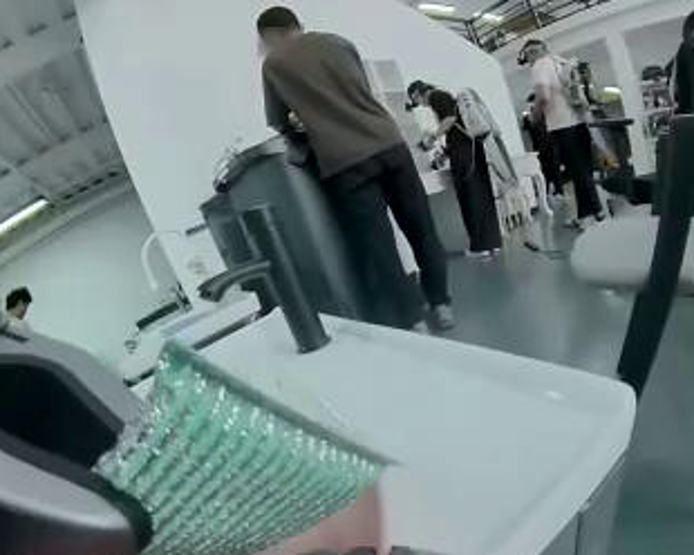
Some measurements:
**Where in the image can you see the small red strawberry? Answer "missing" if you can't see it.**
missing

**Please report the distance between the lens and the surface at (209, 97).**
6.3 ft

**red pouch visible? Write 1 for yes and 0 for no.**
0

